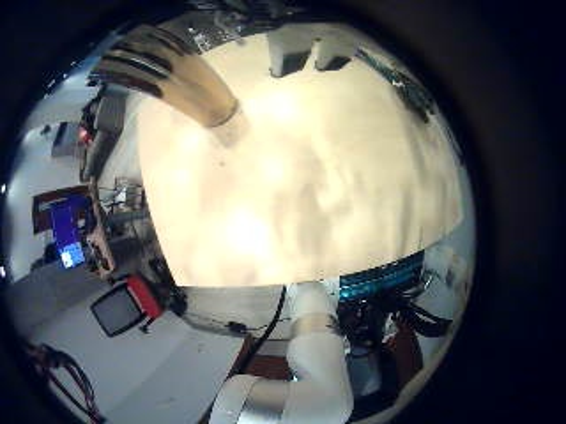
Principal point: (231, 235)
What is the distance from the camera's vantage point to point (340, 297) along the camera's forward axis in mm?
277

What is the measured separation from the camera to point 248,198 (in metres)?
0.27

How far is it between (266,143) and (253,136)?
1.24 inches

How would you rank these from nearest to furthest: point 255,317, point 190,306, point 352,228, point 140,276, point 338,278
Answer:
point 352,228 → point 338,278 → point 140,276 → point 255,317 → point 190,306

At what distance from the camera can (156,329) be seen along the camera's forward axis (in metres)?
1.30

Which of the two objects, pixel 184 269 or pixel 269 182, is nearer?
pixel 269 182

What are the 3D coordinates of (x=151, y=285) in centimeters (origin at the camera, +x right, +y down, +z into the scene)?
(-79.0, 48.4, 109.9)

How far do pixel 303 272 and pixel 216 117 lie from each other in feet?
1.23

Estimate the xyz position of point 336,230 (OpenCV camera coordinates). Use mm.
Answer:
(201, -9, 216)

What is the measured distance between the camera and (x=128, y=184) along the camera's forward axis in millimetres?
1419

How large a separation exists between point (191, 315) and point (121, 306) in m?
0.93

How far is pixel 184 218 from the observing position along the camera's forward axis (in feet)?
1.15

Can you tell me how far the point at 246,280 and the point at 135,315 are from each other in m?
1.58

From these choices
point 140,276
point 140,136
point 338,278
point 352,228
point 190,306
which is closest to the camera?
point 352,228

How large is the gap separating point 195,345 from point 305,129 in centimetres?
195.9

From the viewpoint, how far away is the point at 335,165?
188mm

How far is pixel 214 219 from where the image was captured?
31.6 centimetres

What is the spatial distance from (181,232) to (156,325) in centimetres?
176.4

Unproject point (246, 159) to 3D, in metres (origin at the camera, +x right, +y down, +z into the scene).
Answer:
(0.028, -0.157, 0.251)

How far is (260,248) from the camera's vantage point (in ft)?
0.94

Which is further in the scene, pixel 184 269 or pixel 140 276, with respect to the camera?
pixel 140 276

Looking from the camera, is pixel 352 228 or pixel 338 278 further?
pixel 338 278

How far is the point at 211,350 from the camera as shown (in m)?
1.17
